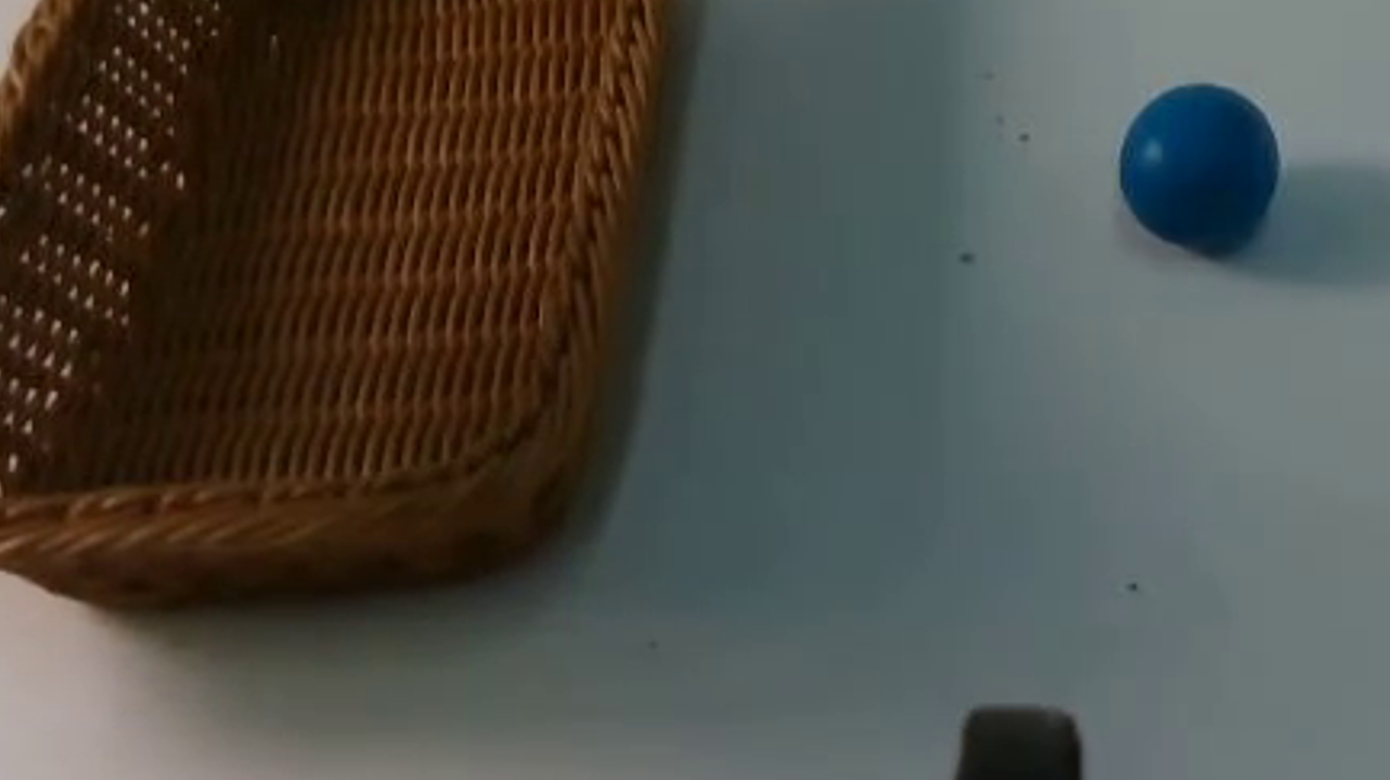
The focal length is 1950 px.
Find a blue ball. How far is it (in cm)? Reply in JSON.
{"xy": [1198, 168], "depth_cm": 50.9}
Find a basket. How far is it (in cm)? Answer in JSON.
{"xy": [271, 264], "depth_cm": 58.5}
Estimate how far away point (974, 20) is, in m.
0.619
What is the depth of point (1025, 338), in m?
0.526
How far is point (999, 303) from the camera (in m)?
0.537
